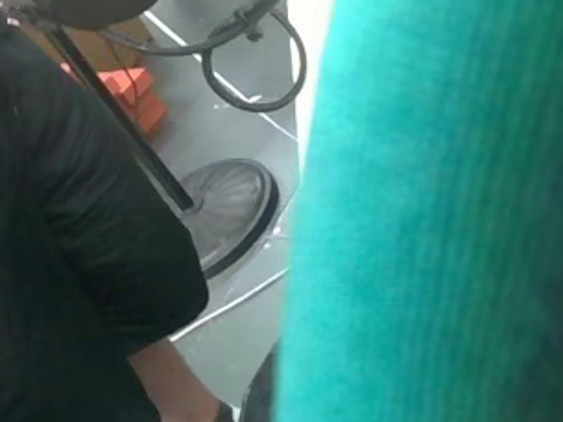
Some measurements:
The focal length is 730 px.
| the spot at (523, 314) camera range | 0.06 metres. |
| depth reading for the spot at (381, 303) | 0.06 metres. |
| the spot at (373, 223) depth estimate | 0.06 metres. |
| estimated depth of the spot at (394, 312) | 0.06 metres. |
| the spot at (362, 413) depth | 0.06 metres. |
